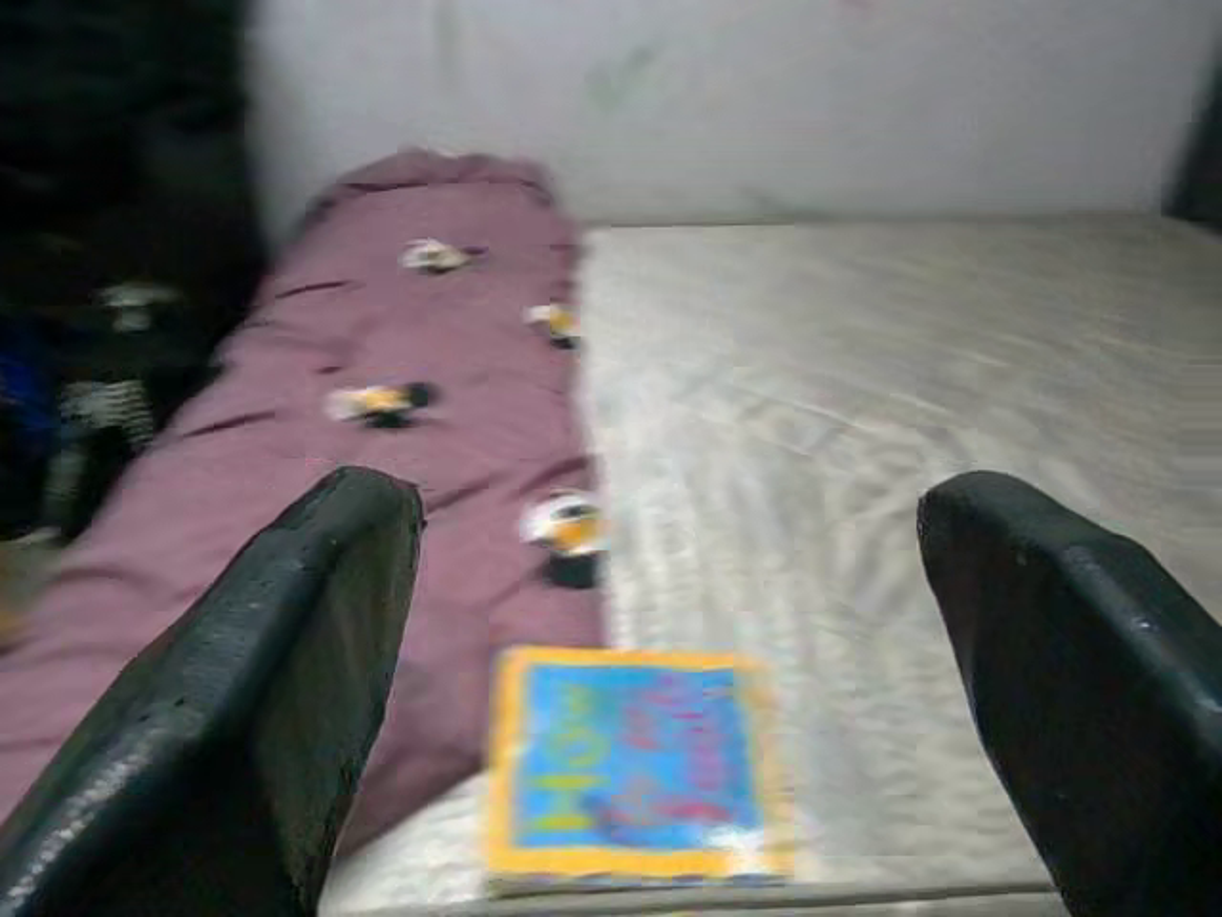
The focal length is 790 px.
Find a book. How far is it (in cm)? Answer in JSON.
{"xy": [640, 767], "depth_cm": 49.9}
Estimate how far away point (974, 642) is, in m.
0.090
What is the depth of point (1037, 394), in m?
0.934
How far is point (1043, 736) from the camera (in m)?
0.076
